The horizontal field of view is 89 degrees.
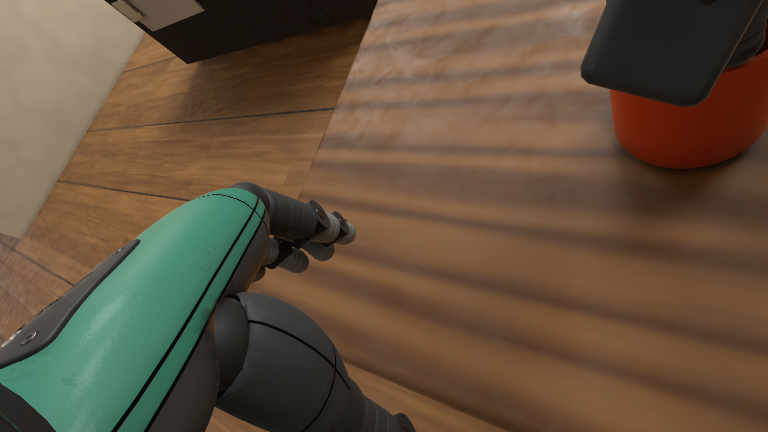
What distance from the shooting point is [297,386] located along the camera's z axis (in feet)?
0.317

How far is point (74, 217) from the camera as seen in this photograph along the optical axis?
2.858 m

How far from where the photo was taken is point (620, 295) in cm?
25.9

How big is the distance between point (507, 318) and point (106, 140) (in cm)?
379.3

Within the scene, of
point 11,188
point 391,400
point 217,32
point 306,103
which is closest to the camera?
point 391,400

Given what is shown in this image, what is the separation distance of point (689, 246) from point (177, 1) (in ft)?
8.340

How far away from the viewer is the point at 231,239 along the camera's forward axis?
0.106 meters

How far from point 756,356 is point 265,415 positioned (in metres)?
0.264

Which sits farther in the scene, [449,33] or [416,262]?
[449,33]

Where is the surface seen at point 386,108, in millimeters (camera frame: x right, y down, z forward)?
(3, -126, 455)

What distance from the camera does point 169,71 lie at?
10.020 feet

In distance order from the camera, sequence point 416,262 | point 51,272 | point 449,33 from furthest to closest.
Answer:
point 51,272, point 449,33, point 416,262

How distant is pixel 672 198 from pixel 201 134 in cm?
246.6

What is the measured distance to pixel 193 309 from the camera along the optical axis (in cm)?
8.4

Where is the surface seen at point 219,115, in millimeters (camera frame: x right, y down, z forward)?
(-970, -593, 2294)

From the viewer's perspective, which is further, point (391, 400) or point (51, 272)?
point (51, 272)

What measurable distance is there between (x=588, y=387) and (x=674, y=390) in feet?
0.147

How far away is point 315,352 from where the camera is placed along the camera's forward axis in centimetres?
10.1

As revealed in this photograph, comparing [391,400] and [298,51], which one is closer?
[391,400]

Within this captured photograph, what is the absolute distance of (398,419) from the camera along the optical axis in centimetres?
13.9

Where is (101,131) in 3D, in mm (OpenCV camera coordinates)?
(-2426, -726, 3342)

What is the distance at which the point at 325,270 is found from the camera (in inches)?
15.88

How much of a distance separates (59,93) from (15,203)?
39.57 inches
